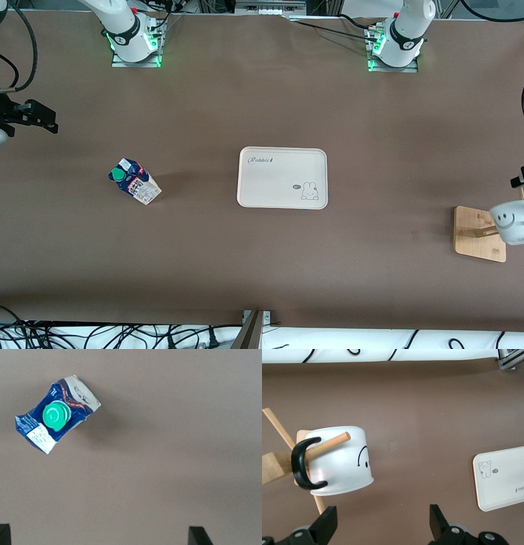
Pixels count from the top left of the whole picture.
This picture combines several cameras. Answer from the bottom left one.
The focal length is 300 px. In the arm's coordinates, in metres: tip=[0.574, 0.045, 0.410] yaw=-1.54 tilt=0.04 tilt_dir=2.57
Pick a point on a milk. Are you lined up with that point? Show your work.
Milk: at (57, 417)
Where the gripper would land: (119, 422)
Offset right in the picture ~ -0.071 m
Offset up in the picture ~ 0.038 m
Picture right, in the arm's axes = (cos(yaw), sin(yaw)) = (cos(-1.54), sin(-1.54)) = (0.031, -1.000)
Picture up, in the arm's axes = (-sin(yaw), cos(yaw)) = (1.000, 0.031)
Move = offset right * picture right + offset up * picture up = -0.071 * (0.031, -1.000) + 0.038 * (1.000, 0.031) = (0.036, 0.072) m
New position = tip + move = (0.574, 0.045) + (0.036, 0.072) = (0.610, 0.117) m
Distance to move = sqrt(0.036**2 + 0.072**2) = 0.080 m
Lined up (within 0.02 m)? 0.080 >= 0.02, so no
